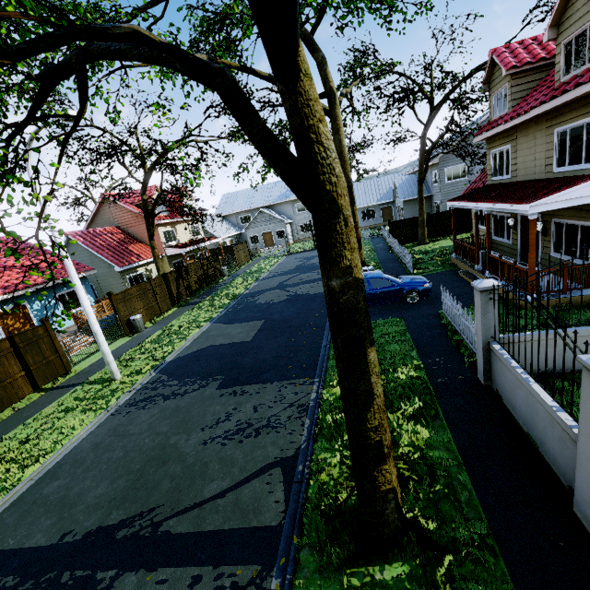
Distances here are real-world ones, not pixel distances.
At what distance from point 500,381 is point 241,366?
25.2 ft

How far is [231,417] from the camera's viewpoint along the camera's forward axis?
7984mm

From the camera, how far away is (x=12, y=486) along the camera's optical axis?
709cm

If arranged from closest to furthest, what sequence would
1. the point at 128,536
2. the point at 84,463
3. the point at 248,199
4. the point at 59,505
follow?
the point at 128,536, the point at 59,505, the point at 84,463, the point at 248,199

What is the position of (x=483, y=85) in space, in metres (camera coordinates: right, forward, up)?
(8.90, 13.93, 9.90)

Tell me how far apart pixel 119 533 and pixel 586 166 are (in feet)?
49.2

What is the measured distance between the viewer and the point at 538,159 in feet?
36.5

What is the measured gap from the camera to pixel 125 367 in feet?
41.4

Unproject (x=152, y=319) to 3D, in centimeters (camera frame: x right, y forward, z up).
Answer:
(-904, 1872, -155)

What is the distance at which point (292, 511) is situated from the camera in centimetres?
516

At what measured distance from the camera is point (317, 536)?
15.3 ft

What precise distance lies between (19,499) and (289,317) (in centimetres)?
1047

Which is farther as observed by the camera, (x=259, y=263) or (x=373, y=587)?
(x=259, y=263)

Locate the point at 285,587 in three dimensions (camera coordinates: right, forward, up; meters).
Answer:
(-0.13, 4.09, -4.05)

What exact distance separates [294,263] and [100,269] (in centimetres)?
1645

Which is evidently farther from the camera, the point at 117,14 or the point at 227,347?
the point at 117,14

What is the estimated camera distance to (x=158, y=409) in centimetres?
909

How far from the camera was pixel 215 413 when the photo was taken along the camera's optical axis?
8289 millimetres

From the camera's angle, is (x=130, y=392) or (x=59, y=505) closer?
(x=59, y=505)

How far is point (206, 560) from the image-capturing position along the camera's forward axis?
4.67 m

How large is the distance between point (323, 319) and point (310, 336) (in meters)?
1.78

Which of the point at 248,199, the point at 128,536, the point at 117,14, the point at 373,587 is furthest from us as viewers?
the point at 248,199

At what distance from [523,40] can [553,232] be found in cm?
852
